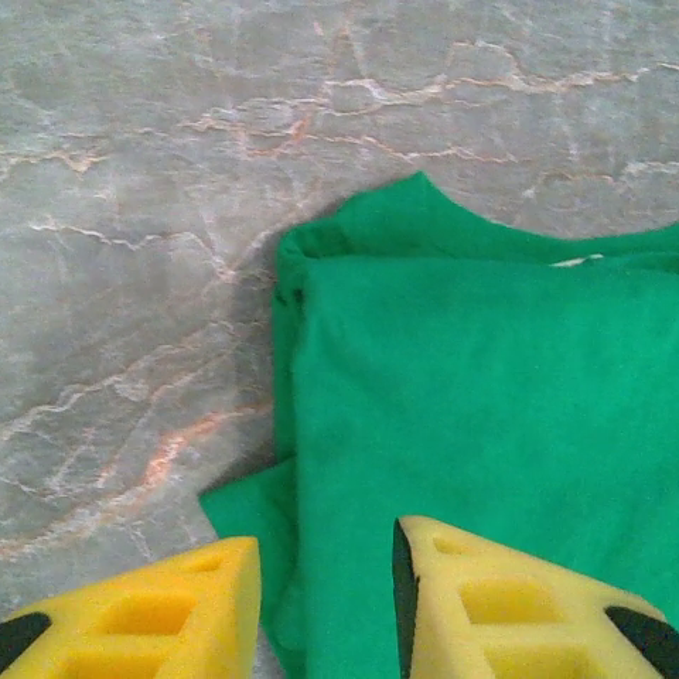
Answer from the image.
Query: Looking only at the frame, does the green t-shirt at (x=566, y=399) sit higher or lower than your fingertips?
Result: In the frame, the green t-shirt at (x=566, y=399) appears higher than the fingertips.
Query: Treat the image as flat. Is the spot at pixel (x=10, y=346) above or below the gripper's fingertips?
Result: The spot at pixel (x=10, y=346) appears above the gripper's fingertips in the image.
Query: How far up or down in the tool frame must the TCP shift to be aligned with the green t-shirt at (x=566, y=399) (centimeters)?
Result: Move the gripper 2.6 cm down.
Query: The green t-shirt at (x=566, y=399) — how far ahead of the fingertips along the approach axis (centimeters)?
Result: That'd be 8.9 cm.
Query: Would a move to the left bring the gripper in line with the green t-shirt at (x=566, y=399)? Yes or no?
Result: No
